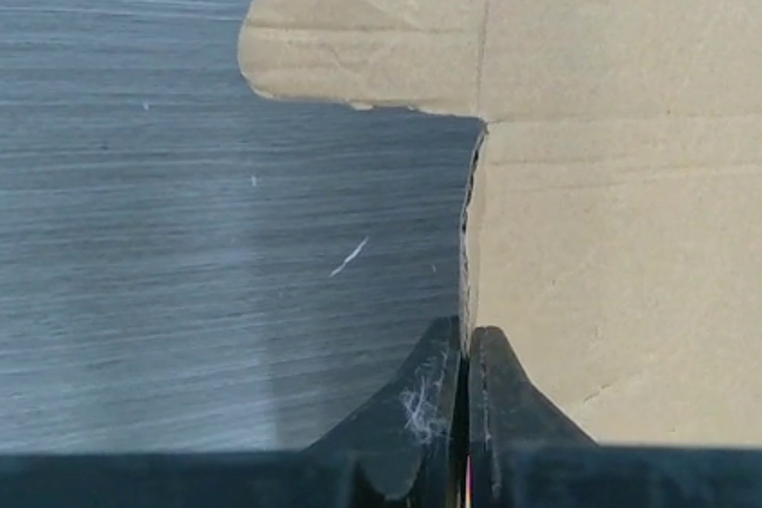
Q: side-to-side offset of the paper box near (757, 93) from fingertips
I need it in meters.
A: right: 0.086 meters
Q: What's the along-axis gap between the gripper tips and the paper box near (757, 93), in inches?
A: about 3.3 inches
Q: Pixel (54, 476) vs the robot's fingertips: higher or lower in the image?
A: lower
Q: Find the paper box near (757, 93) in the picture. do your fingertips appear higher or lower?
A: lower
